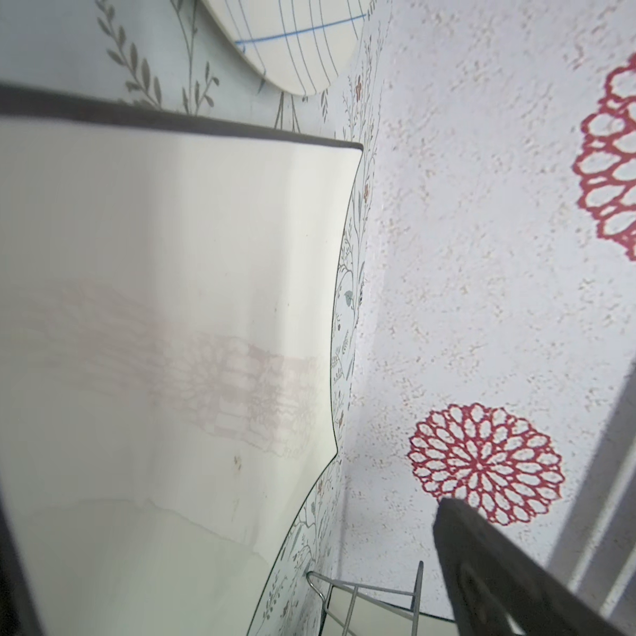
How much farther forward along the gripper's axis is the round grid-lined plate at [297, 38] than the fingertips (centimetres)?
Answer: Approximately 12.6 centimetres.
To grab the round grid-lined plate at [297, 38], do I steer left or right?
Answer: Right.
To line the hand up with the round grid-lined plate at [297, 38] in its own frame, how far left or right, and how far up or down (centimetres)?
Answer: Right 1.5 centimetres; up 11.9 centimetres.
